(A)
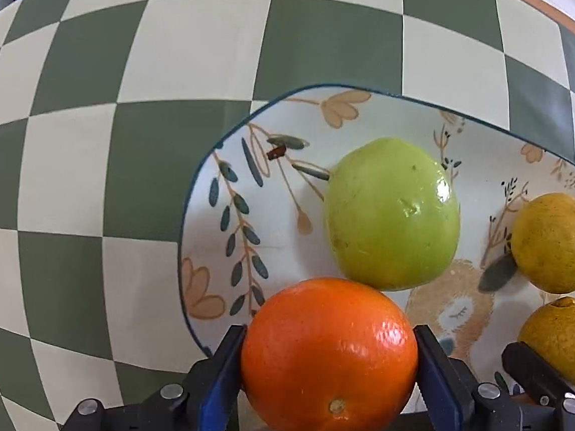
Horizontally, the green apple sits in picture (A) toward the right.
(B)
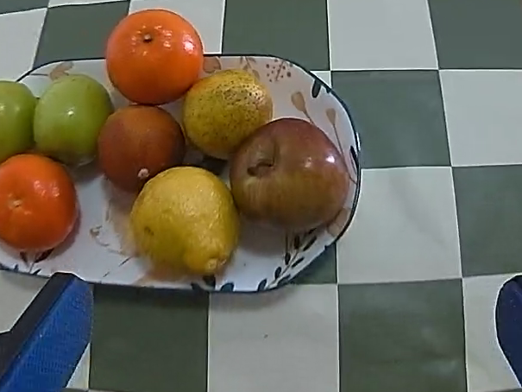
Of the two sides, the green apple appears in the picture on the left.
